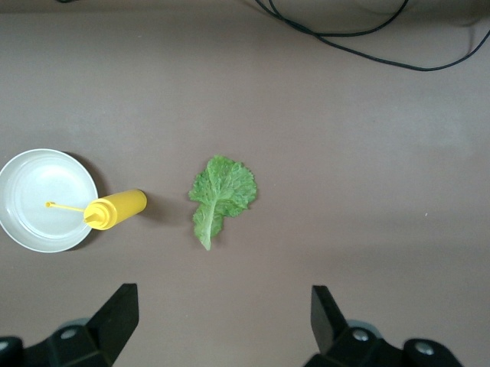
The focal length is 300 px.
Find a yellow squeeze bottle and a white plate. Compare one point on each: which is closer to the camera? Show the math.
Yellow squeeze bottle: at (106, 212), depth ≈ 42.6 cm
White plate: at (40, 176), depth ≈ 56.8 cm
Compare the depths: 42.6 < 56.8
Closer: yellow squeeze bottle
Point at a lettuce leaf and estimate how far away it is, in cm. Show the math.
Location: (225, 187)
Edges: (194, 222), (244, 166)
Size in pixels = √((244 − 194)² + (222 − 166)²) = 75 px
Real size ≈ 14.1 cm
Depth = focal length × real size ÷ size in pixels = 300 × 14.1 ÷ 75 = 56.4 cm
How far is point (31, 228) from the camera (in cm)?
57.5
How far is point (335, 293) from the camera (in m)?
0.585
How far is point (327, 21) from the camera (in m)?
0.545
